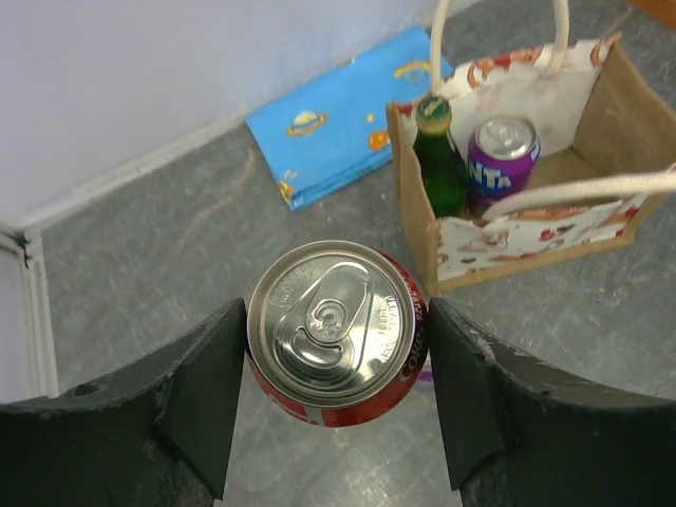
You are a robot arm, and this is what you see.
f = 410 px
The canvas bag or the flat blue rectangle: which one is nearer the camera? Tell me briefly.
The canvas bag is closer.
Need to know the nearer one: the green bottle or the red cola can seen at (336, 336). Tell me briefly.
That would be the red cola can.
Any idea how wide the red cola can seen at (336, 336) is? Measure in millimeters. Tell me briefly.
Somewhere near 58 mm.
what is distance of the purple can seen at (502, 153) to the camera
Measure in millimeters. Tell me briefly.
It's roughly 373 mm from the lens.
